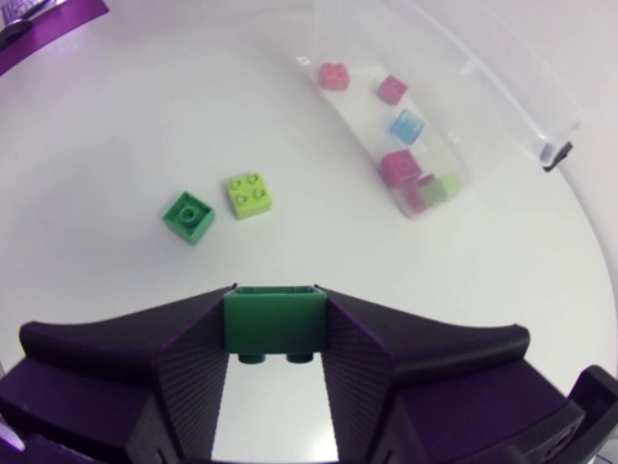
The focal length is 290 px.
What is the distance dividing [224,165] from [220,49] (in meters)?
0.204

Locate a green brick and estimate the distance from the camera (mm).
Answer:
[273,320], 88 mm

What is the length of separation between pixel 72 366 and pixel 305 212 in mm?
243

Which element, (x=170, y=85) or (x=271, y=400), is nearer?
(x=271, y=400)

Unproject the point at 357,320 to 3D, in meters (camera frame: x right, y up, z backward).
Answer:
(0.011, -0.020, -0.065)

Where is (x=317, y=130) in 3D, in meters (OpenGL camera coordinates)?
(0.011, 0.111, -0.310)

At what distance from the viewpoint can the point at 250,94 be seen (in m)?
0.312

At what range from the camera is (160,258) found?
0.226 meters

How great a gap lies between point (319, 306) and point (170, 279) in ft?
0.584

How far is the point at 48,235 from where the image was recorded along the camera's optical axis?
0.204m

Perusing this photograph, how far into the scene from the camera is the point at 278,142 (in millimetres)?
294

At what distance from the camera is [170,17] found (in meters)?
0.356

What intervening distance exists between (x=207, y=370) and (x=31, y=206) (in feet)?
1.005

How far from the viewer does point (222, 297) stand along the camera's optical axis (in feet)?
0.281

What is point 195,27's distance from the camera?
351 mm

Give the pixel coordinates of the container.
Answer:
(523, 105)

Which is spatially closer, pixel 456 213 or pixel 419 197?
pixel 419 197

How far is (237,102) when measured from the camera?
304 mm
